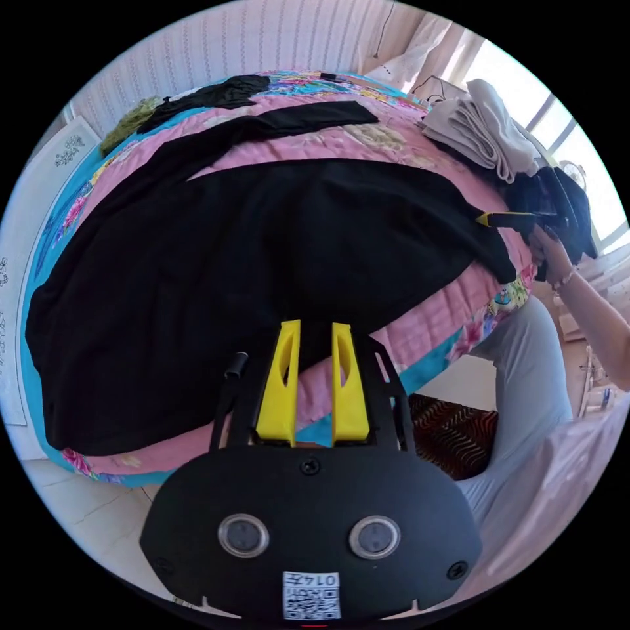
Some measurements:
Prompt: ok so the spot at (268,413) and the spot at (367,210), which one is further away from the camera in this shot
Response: The spot at (367,210).

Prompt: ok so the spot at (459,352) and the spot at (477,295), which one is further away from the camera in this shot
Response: The spot at (459,352).

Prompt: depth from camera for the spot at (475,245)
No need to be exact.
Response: 186mm.

